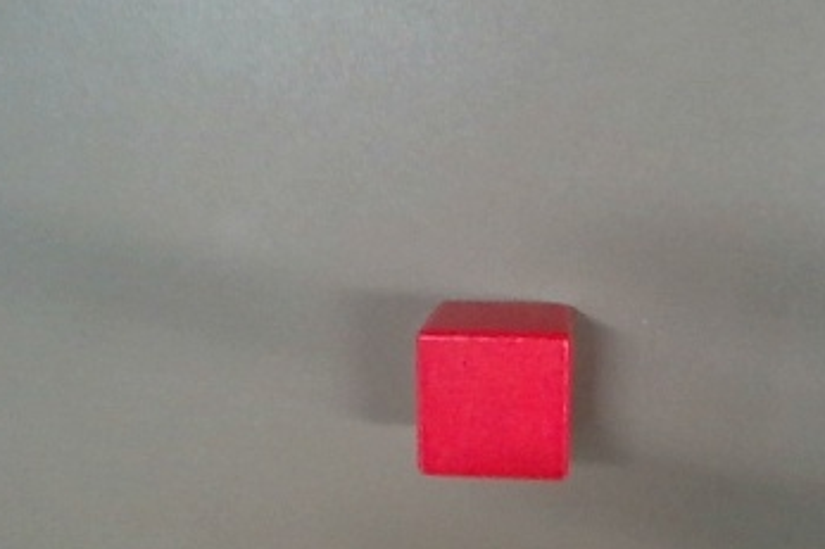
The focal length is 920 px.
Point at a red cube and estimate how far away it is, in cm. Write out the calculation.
Location: (495, 390)
Edge pixels: (414, 389), (574, 389)
Span in pixels = 574 - 414 = 160 px
True span ≈ 5.2 cm
Distance = focal length × true span / span in pixels = 920 × 5.2 / 160 = 29.9 cm
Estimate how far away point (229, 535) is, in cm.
36.8
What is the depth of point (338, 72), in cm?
32.5
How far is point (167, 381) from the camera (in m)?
0.354
